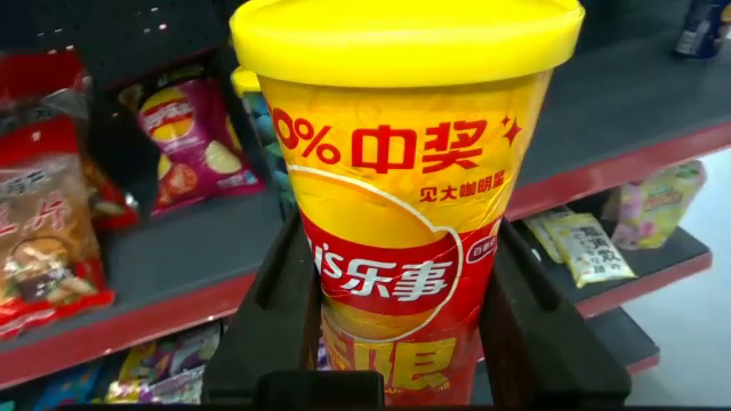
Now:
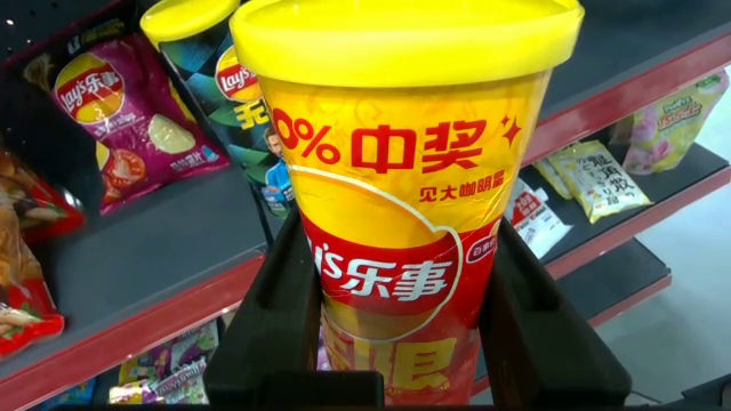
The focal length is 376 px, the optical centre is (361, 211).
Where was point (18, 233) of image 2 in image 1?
[89, 220]
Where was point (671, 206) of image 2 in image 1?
[655, 281]
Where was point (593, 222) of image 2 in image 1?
[580, 286]
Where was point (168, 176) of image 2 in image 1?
[213, 191]
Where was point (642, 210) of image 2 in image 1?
[627, 282]
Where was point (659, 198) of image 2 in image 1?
[643, 272]
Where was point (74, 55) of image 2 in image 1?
[162, 87]
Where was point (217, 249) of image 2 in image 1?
[247, 253]
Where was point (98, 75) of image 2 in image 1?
[177, 105]
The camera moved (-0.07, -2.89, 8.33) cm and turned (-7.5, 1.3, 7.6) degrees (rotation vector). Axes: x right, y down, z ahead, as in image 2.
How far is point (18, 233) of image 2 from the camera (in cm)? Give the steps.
Match in image 1: (89, 220)
Lens distortion: small
Corrected for the turn = (89, 220) rotated by (7.5, -1.3, -7.6) degrees = (76, 208)
Parallax in x = 76 − 18 = 58 px
Pixels from centre = 76 − 361 = -285 px
Depth = (focal length × move right − pixels from centre × move ahead) ÷ parallax = (376 × (-0.07) − (-285) × 8.33) ÷ 58 = (-26.32 − (-2374.05)) ÷ 58 = 2347.73 ÷ 58 = 40.5 cm
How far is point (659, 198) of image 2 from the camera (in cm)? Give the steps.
Match in image 1: (643, 272)
Lens distortion: small
Corrected for the turn = (643, 272) rotated by (7.5, -1.3, -7.6) degrees = (630, 186)
Parallax in x = 630 − 659 = -29 px
Pixels from centre = 630 − 361 = 269 px
Depth = (focal length × move right − pixels from centre × move ahead) ÷ parallax = (376 × (-0.07) − 269 × 8.33) ÷ (-29) = (-26.32 − 2240.77) ÷ (-29) = -2267.09 ÷ (-29) = 78.2 cm
